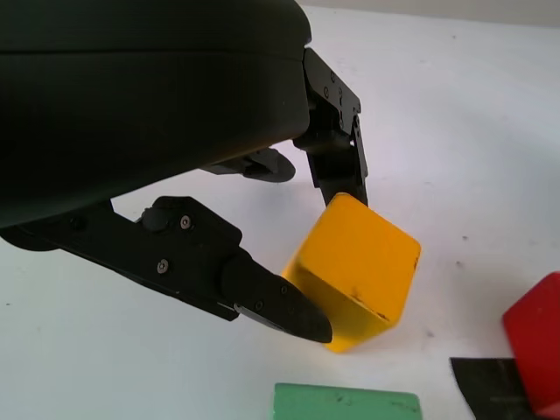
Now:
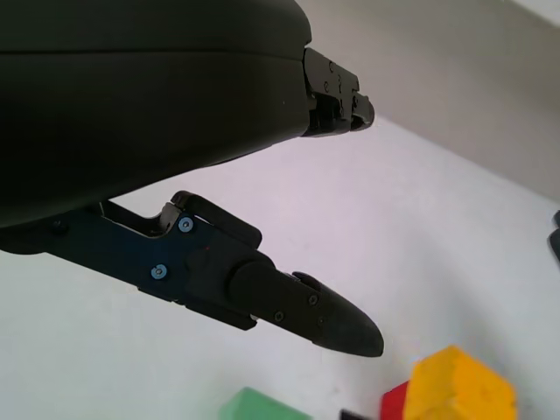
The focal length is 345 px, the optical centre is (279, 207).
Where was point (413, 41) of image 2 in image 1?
out of view
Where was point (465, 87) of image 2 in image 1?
out of view
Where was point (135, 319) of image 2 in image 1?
[106, 340]
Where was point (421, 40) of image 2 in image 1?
out of view
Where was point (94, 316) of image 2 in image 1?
[38, 357]
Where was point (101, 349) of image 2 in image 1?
[60, 405]
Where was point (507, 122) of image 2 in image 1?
out of view
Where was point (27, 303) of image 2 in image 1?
out of view
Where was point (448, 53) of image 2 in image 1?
out of view
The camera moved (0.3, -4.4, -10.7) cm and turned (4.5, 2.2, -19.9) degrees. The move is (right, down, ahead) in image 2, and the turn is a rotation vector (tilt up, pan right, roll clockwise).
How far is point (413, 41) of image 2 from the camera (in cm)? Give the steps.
Same point in image 1: out of view, so can't triangulate
Depth ≈ 51.9 cm
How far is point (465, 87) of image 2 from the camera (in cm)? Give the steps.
Same point in image 1: out of view, so can't triangulate
Depth ≈ 55.8 cm
